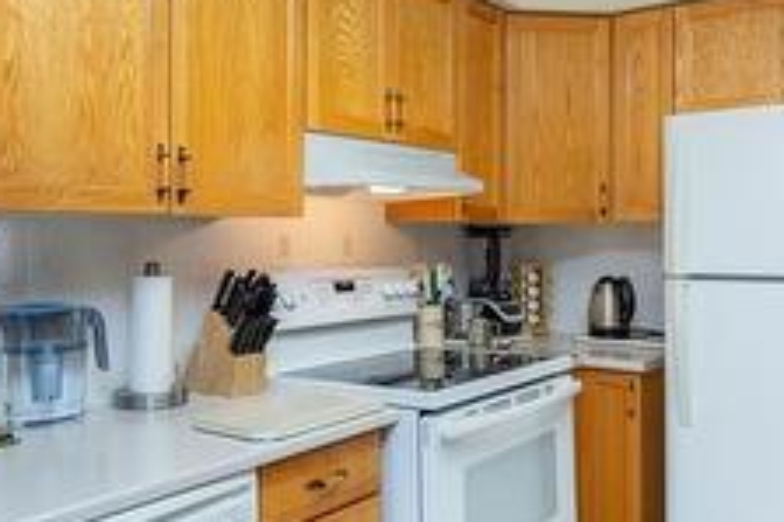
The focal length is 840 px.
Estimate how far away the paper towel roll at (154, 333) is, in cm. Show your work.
Opposite edges: (151, 272), (151, 395)
Actual span ≈ 30.3 cm
Span in the image = 395 - 272 = 123 px
Depth = focal length × actual span / span in the image = 840 × 30.3 / 123 = 206.9 cm
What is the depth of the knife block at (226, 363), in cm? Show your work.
Opposite edges: (215, 312), (215, 397)
Actual span ≈ 22.5 cm
Span in the image = 397 - 312 = 85 px
Depth = focal length × actual span / span in the image = 840 × 22.5 / 85 = 222.4 cm
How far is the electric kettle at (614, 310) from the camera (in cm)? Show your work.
Opposite edges: (612, 274), (612, 337)
Actual span ≈ 24.7 cm
Span in the image = 337 - 274 = 63 px
Depth = focal length × actual span / span in the image = 840 × 24.7 / 63 = 329.3 cm
